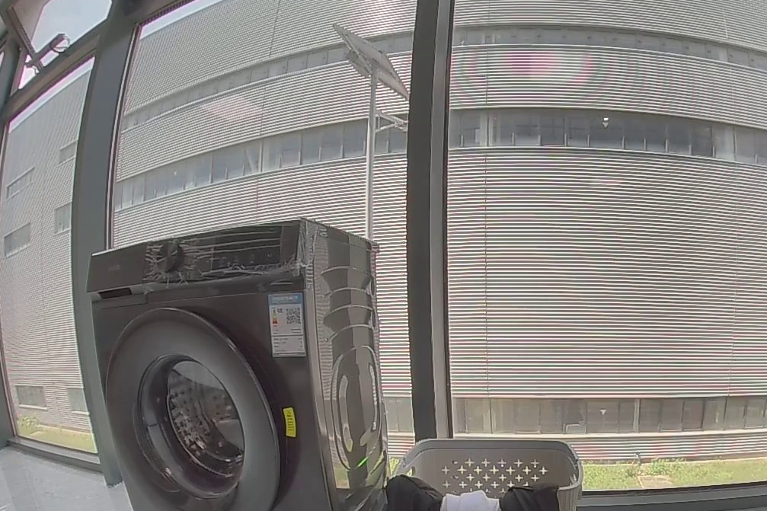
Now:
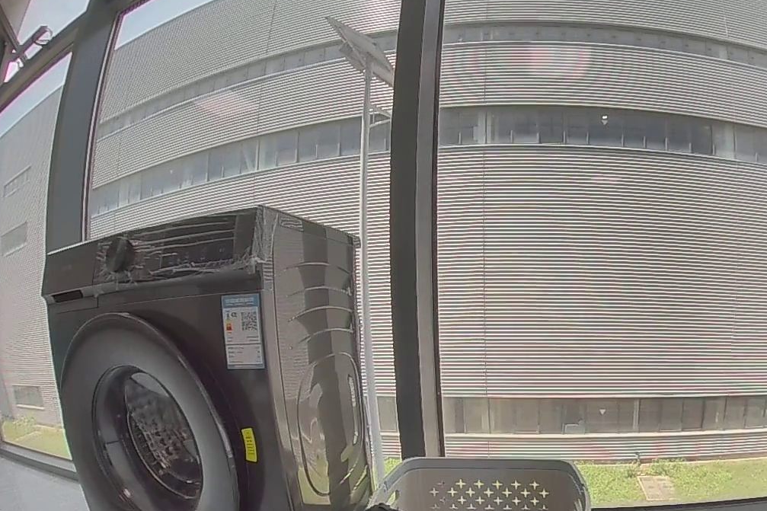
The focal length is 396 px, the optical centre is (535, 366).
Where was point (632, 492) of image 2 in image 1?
[629, 486]
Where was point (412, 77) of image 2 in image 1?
[426, 89]
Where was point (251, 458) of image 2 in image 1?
[291, 434]
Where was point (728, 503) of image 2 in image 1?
[715, 487]
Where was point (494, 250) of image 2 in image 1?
[499, 254]
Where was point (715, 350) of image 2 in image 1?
[700, 345]
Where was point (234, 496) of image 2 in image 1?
[275, 467]
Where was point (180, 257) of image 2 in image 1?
[229, 261]
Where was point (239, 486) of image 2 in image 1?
[280, 458]
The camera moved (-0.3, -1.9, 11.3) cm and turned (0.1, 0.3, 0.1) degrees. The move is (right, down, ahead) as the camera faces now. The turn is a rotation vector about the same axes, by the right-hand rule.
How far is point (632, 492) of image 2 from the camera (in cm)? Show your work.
In image 1: (629, 486)
Lens distortion: small
With the camera's turn undone = (629, 486) rotated by (-0.1, -0.3, -0.1) degrees = (627, 486)
Disparity in y = 486 - 492 = -6 px, too small to triangulate
Depth by eye: about 113.8 cm
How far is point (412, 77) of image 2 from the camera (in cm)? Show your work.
In image 1: (426, 89)
Lens distortion: too large to triangulate
Depth by eye: about 79.1 cm
